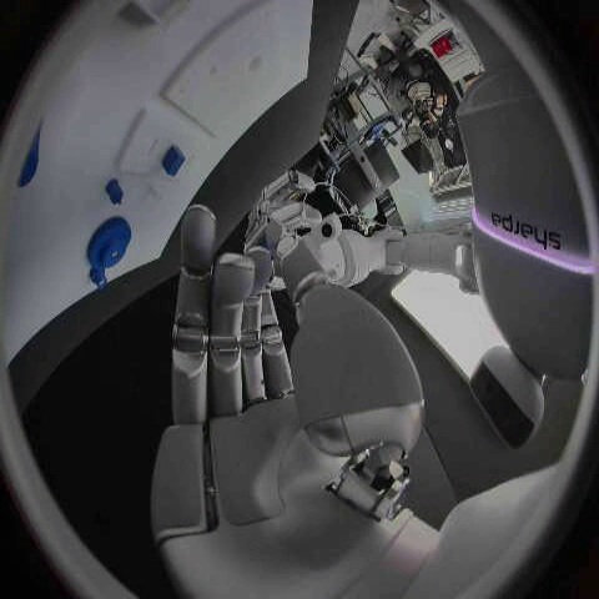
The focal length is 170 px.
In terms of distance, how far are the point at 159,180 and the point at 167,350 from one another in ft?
2.120

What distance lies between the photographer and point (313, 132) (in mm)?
452

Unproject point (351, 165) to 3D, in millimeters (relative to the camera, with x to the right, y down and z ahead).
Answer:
(524, -999, 1341)

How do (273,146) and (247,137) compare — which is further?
(273,146)

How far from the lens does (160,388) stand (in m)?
0.481

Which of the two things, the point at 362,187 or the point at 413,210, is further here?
the point at 413,210

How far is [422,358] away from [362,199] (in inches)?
64.12

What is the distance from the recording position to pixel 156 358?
0.520 meters

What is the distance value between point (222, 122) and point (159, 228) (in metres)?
0.171

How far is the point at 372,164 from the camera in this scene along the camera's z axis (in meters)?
1.303

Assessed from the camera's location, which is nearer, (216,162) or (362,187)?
(216,162)

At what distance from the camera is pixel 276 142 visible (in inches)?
13.32

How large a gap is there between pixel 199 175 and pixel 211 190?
0.265 ft

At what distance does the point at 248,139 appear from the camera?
0.795ft

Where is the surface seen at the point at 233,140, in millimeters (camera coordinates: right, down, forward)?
(-97, -201, 212)

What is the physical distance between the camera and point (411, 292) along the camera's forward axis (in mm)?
2197

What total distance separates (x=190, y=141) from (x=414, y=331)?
2483mm

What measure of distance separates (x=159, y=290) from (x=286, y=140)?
0.751 metres

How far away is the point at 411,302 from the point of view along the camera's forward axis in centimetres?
211.6

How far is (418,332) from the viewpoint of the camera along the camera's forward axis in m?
1.836

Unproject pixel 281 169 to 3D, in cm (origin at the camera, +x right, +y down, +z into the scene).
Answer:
(-5.3, -39.6, 57.1)

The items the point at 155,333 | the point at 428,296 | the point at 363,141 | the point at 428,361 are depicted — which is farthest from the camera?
the point at 428,296

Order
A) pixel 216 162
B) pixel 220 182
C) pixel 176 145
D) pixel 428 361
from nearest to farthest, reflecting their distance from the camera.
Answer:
pixel 176 145 → pixel 216 162 → pixel 220 182 → pixel 428 361
